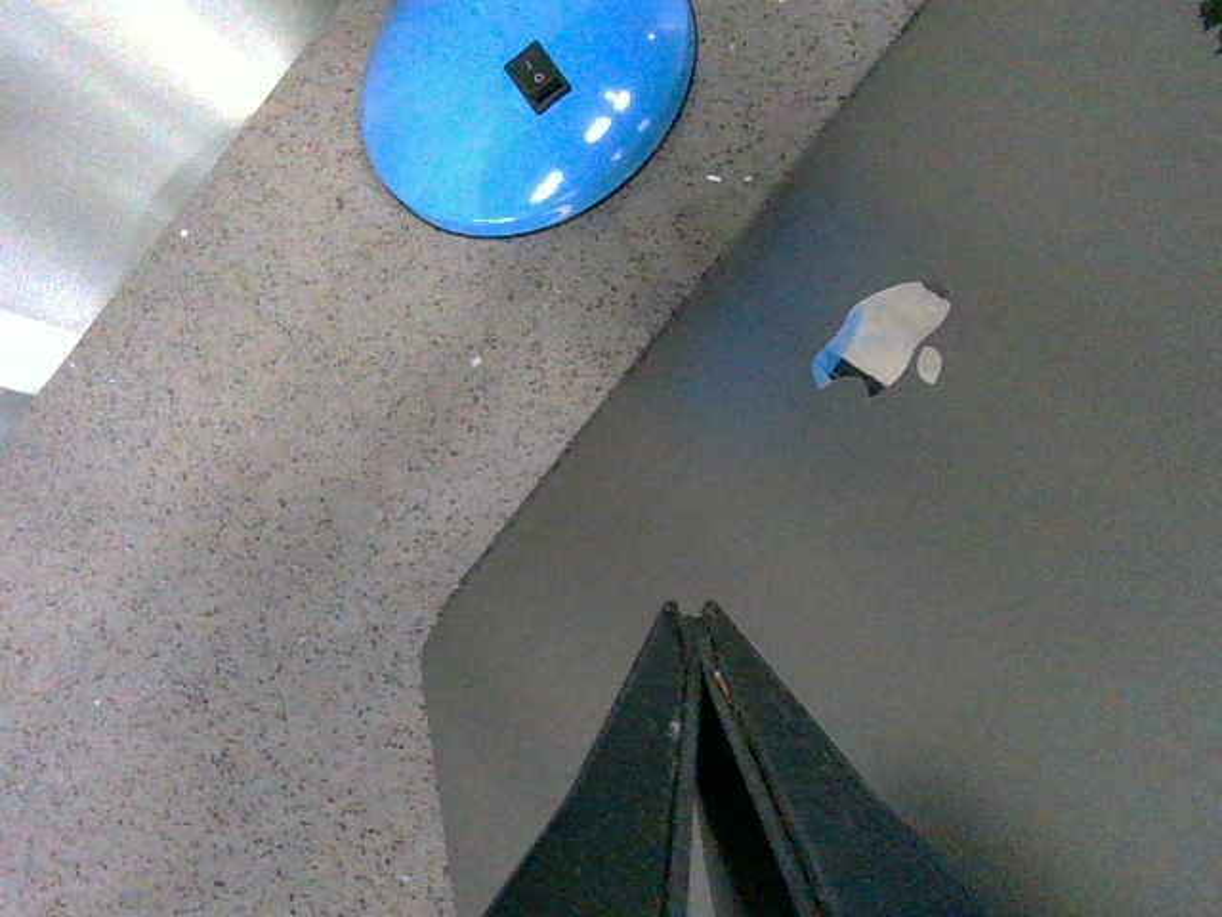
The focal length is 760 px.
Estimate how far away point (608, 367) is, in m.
0.267
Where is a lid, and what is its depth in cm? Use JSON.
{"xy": [459, 125], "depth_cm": 28.2}
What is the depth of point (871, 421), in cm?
23.0
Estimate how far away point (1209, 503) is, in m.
0.196
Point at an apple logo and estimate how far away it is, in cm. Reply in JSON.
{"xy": [879, 342], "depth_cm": 23.5}
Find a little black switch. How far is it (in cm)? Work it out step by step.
Pixel: (539, 79)
Edge pixels: (520, 54), (554, 100)
Span in the image = √((554 - 520)² + (100 - 54)²) = 57 px
True span ≈ 2.0 cm
Depth = focal length × true span / span in the image = 760 × 2.0 / 57 = 26.7 cm
